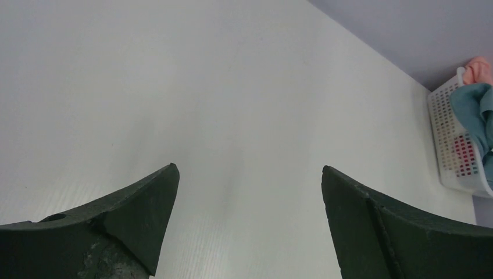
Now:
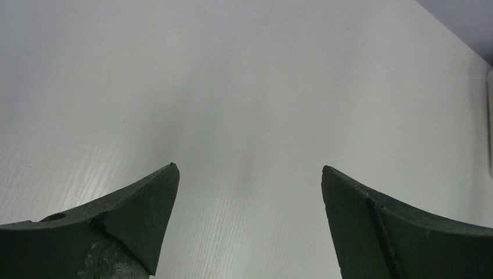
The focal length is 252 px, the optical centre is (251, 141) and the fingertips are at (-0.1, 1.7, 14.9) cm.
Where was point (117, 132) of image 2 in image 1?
[105, 155]
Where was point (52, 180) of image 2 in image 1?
[45, 199]
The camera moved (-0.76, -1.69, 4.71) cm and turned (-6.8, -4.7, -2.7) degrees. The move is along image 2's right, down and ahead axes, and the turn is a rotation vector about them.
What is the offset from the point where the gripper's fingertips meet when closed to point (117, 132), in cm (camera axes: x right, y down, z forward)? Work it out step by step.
In image 1: (105, 155)
Lens distortion: small
Without the rotation = (105, 155) rotated by (6.8, 4.7, 2.7) degrees = (131, 119)
Disparity in x = 131 - 117 = 14 px
Pixels from centre = 131 - 251 = -120 px
Depth = (focal length * move right - pixels from centre * move ahead) / disparity = (252 * (-0.76) - (-120) * 4.71) / 14 = (-191.52 - (-565.2)) / 14 = 373.68 / 14 = 26.7 cm
Right of the camera = (x - centre x) * depth / focal length = (117 - 251) * 26.7 / 252 = -14.2 cm
Down from the camera = (y - centre y) * depth / focal length = (132 - 141) * 26.7 / 252 = -1.0 cm
Offset = (right, down, depth) - fingertips = (-14.2, -1.0, 26.7) - (-0.1, 1.7, 14.9) = (-14.1, -2.7, 11.8) cm
Between the fingers? no
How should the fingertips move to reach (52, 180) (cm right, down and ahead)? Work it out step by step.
In image 1: (45, 199)
Lens distortion: small
Without the rotation = (45, 199) rotated by (6.8, 4.7, 2.7) degrees = (79, 157)
Disparity in x = 79 - 52 = 27 px
Pixels from centre = 79 - 251 = -172 px
Depth = (focal length * move right - pixels from centre * move ahead) / disparity = (252 * (-0.76) - (-172) * 4.71) / 27 = (-191.52 - (-810.12)) / 27 = 618.6 / 27 = 22.9 cm
Right of the camera: about -18.4 cm
Down from the camera: about 3.6 cm
Offset = (right, down, depth) - fingertips = (-18.4, 3.6, 22.9) - (-0.1, 1.7, 14.9) = (-18.3, 1.9, 8.0) cm
Between the fingers? no
